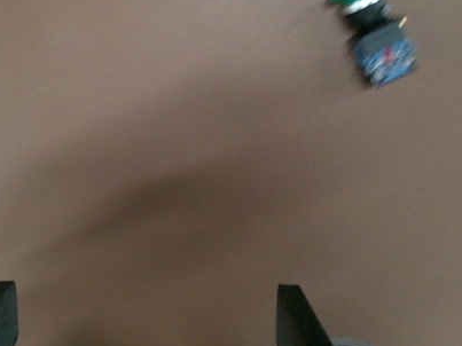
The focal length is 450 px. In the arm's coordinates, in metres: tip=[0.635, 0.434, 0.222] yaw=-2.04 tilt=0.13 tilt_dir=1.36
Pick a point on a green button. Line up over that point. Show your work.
Green button: at (373, 31)
Going straight down, the gripper lands at: (197, 164)
Error right in the image ≈ 0.134 m
Error up in the image ≈ 0.108 m
Image right, in the arm's axes = (cos(yaw), sin(yaw)) = (cos(-2.04), sin(-2.04)) = (-0.452, -0.892)
Image up, in the arm's axes = (-sin(yaw), cos(yaw)) = (0.892, -0.452)
Move = error right × image right + error up × image up = 0.134 × (-0.452, -0.892) + 0.108 × (0.892, -0.452) = (0.036, -0.168) m
Goal = tip + move = (0.635, 0.434) + (0.036, -0.168) = (0.671, 0.266) m
Distance to move = √(0.036² + (-0.168)²) = 0.172 m
Lined up to begin with (within 0.02 m)? 0.172 ≥ 0.02, so no
